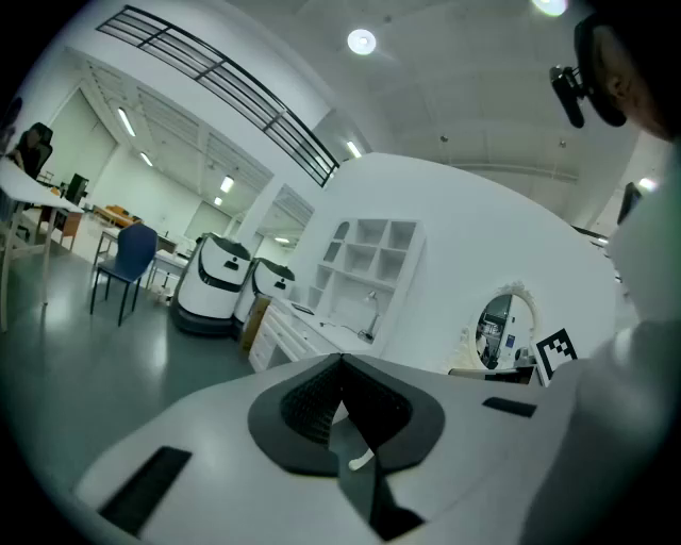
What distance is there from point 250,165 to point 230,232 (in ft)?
14.053

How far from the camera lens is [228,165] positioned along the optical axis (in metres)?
2.600

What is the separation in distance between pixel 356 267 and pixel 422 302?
796 mm

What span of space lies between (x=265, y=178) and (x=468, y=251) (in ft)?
11.563

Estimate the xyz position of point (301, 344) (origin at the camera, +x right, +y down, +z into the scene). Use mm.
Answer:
(-197, 369, 791)

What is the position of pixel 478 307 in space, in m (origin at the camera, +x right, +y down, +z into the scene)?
(1.065, 0.253, 0.994)

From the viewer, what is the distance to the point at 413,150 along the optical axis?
3772 mm

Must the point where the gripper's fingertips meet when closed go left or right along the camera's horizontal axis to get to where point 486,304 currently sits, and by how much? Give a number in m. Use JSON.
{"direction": "right", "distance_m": 1.104}

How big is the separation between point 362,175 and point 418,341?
99.77 inches

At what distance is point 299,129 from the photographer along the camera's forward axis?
2369mm

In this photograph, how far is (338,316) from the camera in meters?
1.690

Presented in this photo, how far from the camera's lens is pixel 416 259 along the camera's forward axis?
1359 millimetres

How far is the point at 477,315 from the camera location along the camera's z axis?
3.200 ft

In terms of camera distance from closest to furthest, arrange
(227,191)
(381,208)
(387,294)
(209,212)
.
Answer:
(387,294) → (381,208) → (227,191) → (209,212)

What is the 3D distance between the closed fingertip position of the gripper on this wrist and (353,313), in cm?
153.5

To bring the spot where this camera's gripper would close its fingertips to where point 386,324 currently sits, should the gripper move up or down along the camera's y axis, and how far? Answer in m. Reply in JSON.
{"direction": "down", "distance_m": 0.336}

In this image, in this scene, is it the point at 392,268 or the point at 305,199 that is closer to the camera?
the point at 392,268

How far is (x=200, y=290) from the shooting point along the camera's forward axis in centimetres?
127.4

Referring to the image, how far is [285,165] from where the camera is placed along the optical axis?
225.4 centimetres

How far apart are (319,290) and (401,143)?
192.57 inches

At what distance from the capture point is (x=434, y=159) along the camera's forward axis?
3666mm

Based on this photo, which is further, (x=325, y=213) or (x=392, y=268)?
(x=325, y=213)

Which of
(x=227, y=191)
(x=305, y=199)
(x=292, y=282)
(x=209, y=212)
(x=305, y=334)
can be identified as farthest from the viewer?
(x=209, y=212)

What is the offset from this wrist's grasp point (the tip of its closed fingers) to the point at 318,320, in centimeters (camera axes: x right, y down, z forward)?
(-18.5, 34.7, 122.5)

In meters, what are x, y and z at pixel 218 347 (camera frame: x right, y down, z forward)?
(-1.222, 0.745, 1.320)

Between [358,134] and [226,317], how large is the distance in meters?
4.626
